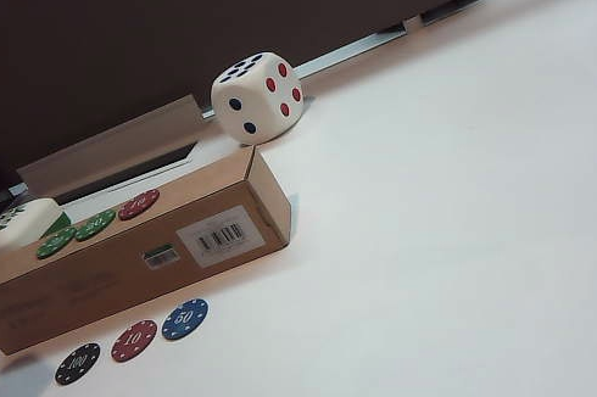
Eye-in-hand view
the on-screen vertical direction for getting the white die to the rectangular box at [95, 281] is down
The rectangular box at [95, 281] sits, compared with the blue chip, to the left in the photo.
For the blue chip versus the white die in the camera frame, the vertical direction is down.
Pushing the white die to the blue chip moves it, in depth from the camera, closer
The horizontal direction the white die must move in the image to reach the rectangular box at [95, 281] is left.
